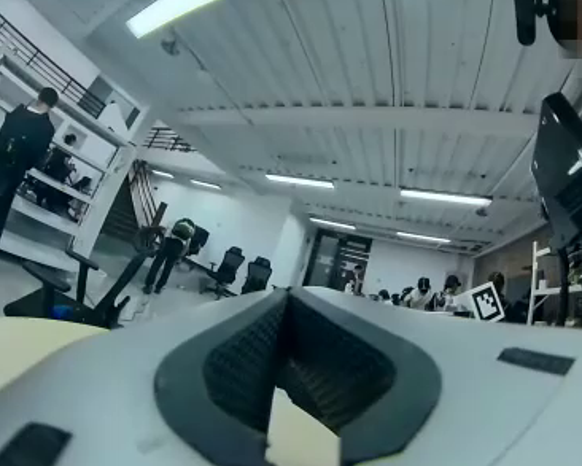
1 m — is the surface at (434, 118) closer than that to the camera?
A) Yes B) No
B)
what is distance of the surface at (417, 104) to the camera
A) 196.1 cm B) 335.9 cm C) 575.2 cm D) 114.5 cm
A)
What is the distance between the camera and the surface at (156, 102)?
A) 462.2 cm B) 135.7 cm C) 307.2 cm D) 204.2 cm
C)
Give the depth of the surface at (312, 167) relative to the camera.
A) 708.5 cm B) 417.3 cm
B)
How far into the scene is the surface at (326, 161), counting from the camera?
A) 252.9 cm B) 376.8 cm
B)
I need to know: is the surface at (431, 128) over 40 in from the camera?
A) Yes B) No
A)
